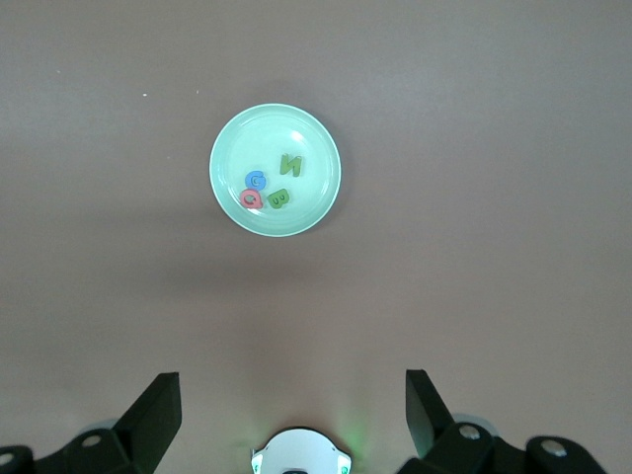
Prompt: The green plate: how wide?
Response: Approximately 19.6 centimetres.

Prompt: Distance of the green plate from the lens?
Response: Approximately 58.7 centimetres.

